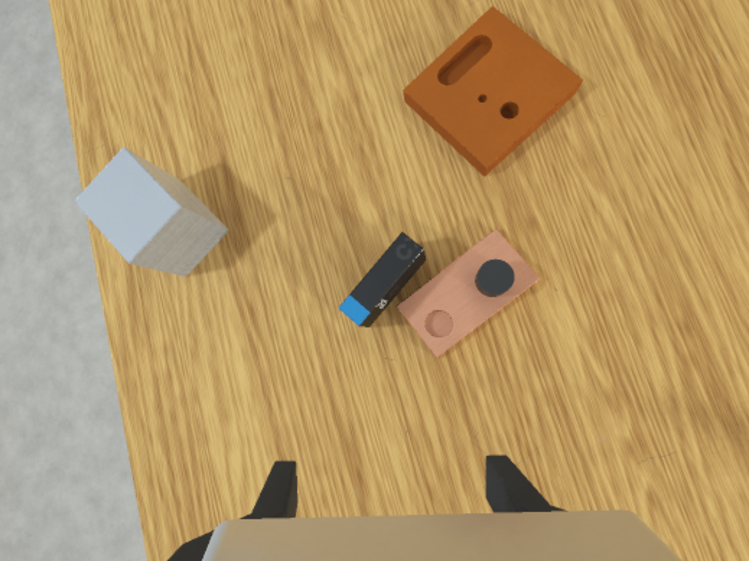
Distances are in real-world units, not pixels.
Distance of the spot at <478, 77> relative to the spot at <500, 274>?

128 mm.

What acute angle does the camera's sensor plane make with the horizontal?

10 degrees.

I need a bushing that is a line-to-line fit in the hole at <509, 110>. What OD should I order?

11 mm.

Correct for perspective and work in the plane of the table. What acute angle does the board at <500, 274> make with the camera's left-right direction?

38 degrees.

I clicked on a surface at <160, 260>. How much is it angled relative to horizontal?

90 degrees.

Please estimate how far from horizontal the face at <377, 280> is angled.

0 degrees.

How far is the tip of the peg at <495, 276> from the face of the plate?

22 mm.

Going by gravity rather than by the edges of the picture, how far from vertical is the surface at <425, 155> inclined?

90 degrees.

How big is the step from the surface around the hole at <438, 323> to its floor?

6 mm.

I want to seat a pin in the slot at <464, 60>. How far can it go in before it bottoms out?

10 mm.

